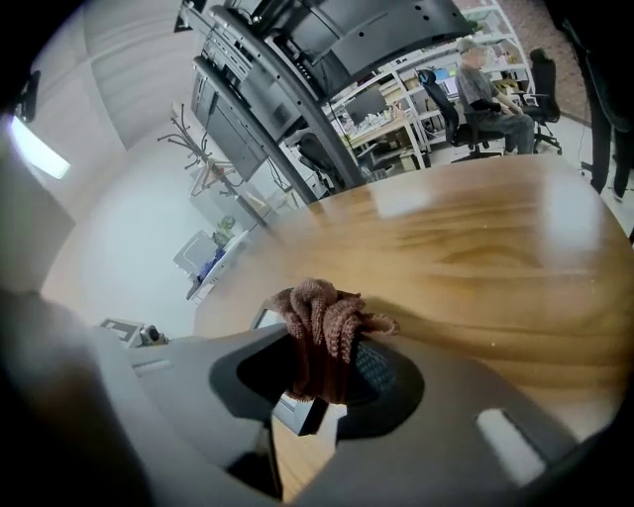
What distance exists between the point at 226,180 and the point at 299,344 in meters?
1.117

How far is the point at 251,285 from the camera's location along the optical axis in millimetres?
345

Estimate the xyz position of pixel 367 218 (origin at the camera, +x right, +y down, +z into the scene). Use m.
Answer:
(0.082, -0.059, 0.247)

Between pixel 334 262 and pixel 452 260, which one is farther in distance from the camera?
pixel 334 262

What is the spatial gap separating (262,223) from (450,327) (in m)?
1.100

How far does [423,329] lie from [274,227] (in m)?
0.615

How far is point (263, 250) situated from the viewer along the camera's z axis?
0.490 meters

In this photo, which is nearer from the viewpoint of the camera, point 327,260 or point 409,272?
point 409,272

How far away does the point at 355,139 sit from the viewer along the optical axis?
5.434ft

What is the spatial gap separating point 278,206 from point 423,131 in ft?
8.478

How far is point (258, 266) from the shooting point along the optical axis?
1.326ft

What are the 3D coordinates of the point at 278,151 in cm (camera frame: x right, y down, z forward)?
(-13.5, -34.3, 44.0)

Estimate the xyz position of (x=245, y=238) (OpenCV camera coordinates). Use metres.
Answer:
(-0.511, -0.101, 0.977)

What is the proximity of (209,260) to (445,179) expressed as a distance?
1.339 meters

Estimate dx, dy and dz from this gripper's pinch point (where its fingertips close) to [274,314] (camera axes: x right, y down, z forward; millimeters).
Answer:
(-55, 34, 90)

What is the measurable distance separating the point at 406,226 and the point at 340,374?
180 millimetres

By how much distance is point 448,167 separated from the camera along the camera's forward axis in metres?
0.200

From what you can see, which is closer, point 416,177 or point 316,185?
point 416,177

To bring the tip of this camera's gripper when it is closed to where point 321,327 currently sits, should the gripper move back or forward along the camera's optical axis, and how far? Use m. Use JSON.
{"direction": "back", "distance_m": 0.022}

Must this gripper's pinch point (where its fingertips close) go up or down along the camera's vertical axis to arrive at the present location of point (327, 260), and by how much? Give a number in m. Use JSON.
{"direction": "up", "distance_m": 0.040}

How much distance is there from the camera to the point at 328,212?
367mm

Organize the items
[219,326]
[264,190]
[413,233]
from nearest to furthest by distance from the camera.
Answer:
[413,233]
[219,326]
[264,190]

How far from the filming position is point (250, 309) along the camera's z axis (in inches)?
10.58

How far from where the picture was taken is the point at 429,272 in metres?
0.121

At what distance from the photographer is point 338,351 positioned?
79mm

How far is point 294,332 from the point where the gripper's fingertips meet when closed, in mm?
26

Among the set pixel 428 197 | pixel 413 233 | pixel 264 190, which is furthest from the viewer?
pixel 264 190
